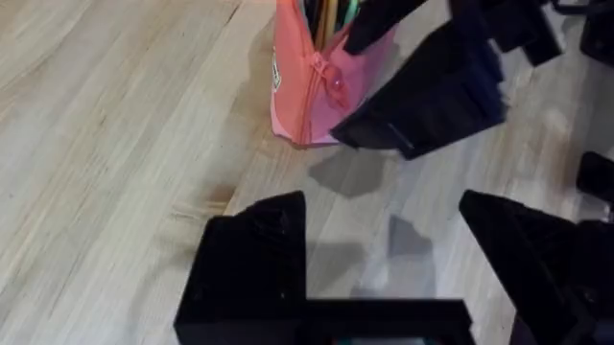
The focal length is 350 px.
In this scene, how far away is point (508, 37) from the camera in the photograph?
0.572 ft

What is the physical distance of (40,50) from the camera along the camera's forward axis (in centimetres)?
35.3

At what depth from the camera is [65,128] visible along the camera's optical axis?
33.4 cm

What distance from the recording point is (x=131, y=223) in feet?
1.040

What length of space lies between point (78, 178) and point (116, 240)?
6.9cm

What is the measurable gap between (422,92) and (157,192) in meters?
0.254

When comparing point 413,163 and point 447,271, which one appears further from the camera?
point 413,163

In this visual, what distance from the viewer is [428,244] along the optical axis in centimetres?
33.7

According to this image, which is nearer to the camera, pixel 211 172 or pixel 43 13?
pixel 211 172

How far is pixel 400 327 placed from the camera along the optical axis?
0.100m

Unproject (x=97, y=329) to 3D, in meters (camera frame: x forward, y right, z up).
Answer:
(0.293, -0.174, -0.129)

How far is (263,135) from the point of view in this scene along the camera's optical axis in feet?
1.150

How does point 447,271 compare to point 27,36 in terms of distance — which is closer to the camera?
point 447,271

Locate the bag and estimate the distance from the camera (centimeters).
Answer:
(307, 87), 28.0 centimeters

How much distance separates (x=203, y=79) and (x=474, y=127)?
27.2 cm

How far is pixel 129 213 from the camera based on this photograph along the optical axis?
1.048ft

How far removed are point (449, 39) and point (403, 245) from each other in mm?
212

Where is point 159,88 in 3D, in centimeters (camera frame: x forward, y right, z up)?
(35.4, -14.6, 8.9)
